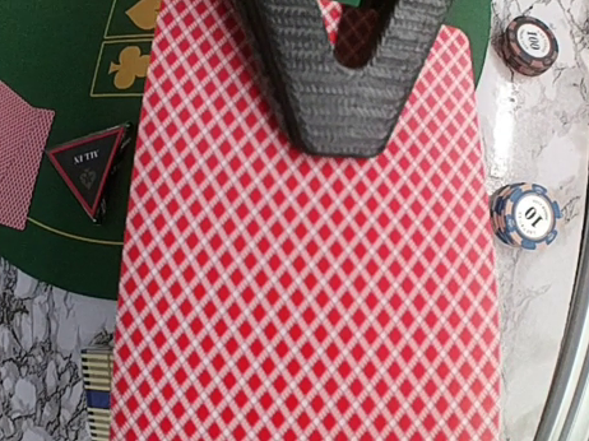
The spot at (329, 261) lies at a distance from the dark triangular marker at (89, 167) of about 23.6 centimeters.
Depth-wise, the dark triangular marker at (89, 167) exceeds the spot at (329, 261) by 18.8 centimeters.
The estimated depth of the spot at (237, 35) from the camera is 7.4 centimeters.
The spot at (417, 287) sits 6.4 centimeters from the camera.
